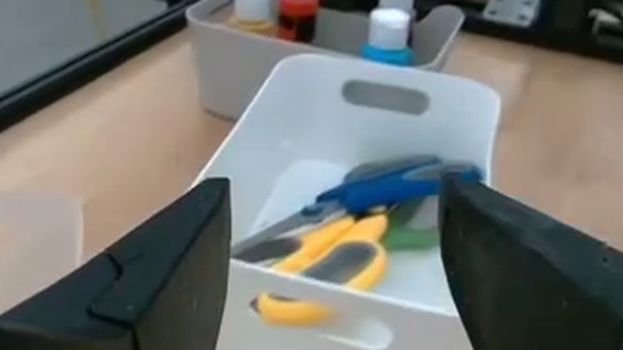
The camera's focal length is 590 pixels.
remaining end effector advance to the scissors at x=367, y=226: 16 cm
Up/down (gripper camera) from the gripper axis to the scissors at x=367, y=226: Down
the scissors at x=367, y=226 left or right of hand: Right
